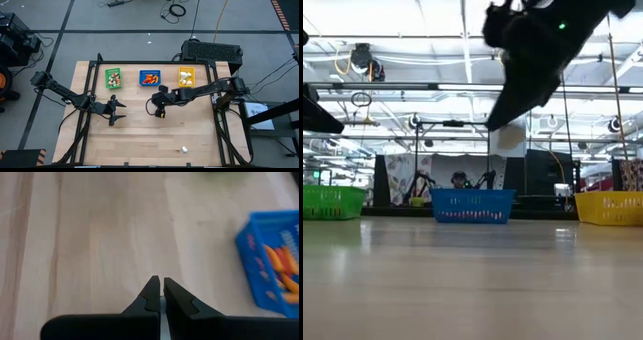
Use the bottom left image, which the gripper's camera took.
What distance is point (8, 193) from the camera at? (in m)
0.251 meters
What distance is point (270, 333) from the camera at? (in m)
0.037 meters
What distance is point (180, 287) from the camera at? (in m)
0.087 meters
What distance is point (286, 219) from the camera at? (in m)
0.248 meters
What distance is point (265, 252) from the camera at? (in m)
0.204 meters
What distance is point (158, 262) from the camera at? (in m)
0.243 meters
